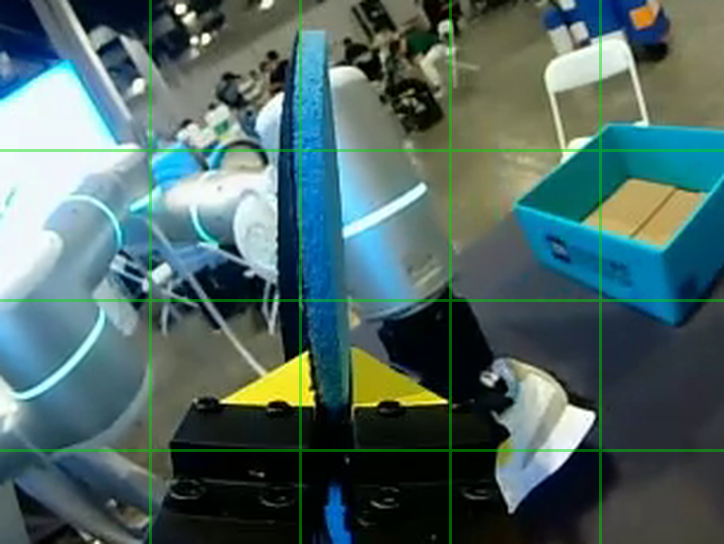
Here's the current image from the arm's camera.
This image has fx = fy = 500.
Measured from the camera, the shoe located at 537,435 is 18.6 in away.
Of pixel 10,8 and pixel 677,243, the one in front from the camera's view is pixel 677,243.
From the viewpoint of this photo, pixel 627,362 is 25.2 in away.
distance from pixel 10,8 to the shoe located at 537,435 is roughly 266.9 in
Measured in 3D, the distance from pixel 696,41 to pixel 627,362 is 151.8 in.
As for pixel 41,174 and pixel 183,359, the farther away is pixel 183,359.
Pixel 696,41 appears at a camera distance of 120.5 in.
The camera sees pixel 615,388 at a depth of 24.4 in.
